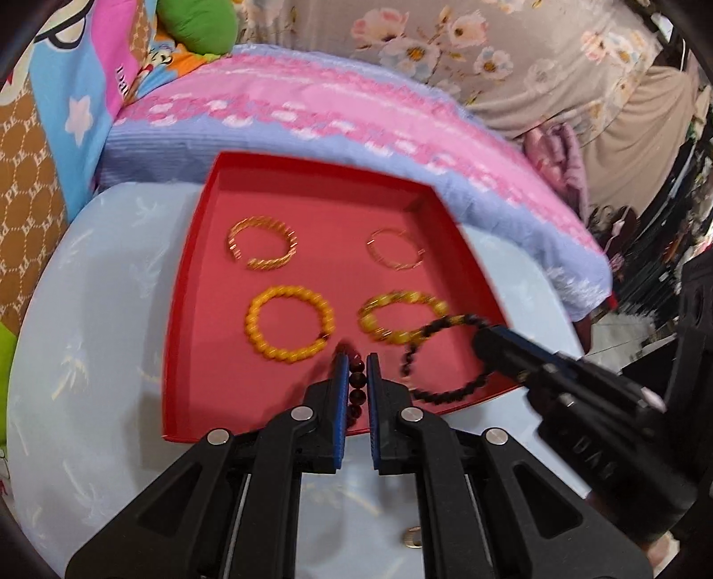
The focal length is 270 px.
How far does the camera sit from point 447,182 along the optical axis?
0.36 meters

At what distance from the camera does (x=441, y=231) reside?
0.930 feet

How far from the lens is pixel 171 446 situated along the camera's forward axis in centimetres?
11.6

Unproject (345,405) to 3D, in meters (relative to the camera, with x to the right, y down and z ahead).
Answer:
(-0.004, 0.040, 0.088)

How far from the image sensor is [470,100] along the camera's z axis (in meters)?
0.89

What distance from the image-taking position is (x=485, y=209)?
389mm

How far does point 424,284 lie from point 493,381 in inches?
4.52

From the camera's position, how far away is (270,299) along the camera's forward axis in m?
0.20

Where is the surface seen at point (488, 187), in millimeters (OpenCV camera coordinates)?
(237, -183, 430)

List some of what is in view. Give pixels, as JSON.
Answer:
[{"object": "round-beaded orange bracelet", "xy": [288, 330]}, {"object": "glassy yellow bead bracelet", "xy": [392, 321]}, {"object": "black bead bracelet", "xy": [441, 356]}, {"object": "ridged gold bangle", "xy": [263, 247]}, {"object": "thin rose-gold bangle", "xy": [395, 250]}]

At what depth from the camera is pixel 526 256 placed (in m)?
0.40

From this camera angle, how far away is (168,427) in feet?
0.30

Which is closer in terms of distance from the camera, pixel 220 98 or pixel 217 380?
pixel 217 380

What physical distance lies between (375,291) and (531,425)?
8.10 inches

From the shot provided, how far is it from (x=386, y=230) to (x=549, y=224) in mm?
445

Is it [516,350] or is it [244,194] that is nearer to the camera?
[516,350]

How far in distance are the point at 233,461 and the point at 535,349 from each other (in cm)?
14.1

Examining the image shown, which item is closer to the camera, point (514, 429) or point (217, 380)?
point (217, 380)
